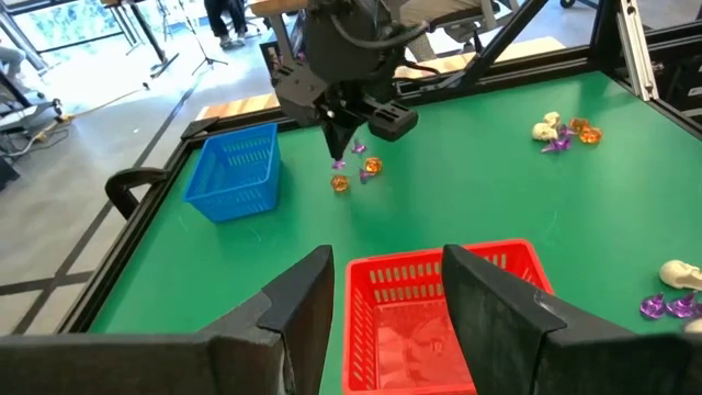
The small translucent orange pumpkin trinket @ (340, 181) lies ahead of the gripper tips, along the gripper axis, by 36.7 cm.
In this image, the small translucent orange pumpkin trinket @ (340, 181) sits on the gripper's left.
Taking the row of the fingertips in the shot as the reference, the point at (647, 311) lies below it.
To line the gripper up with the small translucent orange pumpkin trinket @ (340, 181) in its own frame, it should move 3.0 cm left and 8.5 cm down.
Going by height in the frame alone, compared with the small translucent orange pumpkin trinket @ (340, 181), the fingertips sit lower.
